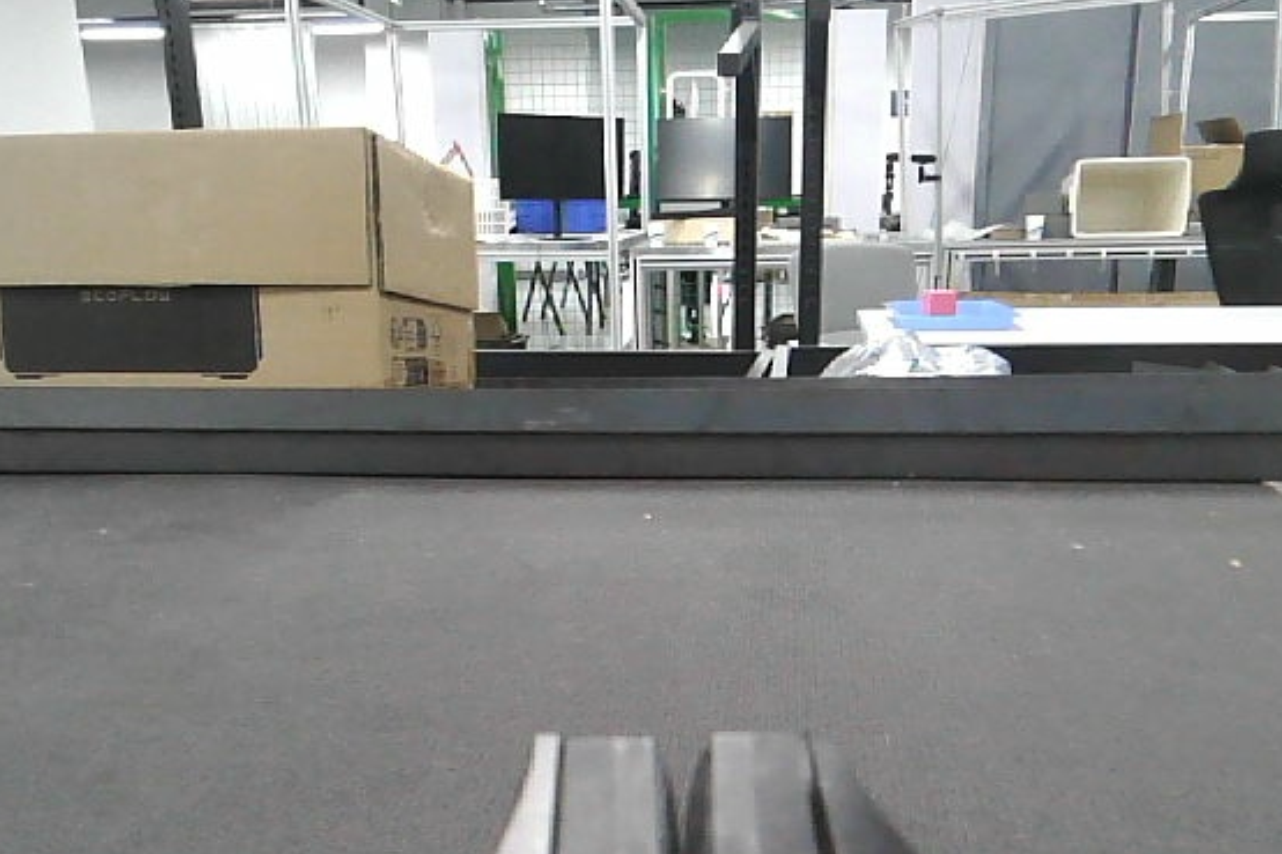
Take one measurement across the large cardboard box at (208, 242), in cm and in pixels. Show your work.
True size ≈ 20.7 cm
Endpoints: (208, 133), (208, 385)
Size in pixels = 385 - 133 = 252 px
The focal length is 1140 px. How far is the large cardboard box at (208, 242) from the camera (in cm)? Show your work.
Depth = focal length × true size / size in pixels = 1140 × 20.7 / 252 = 93.6 cm
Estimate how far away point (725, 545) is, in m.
0.767
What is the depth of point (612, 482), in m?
0.932
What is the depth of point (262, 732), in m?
0.524
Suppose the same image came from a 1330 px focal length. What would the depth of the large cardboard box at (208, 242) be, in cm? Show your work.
Depth = focal length × true size / size in pixels = 1330 × 20.7 / 252 = 109.2 cm
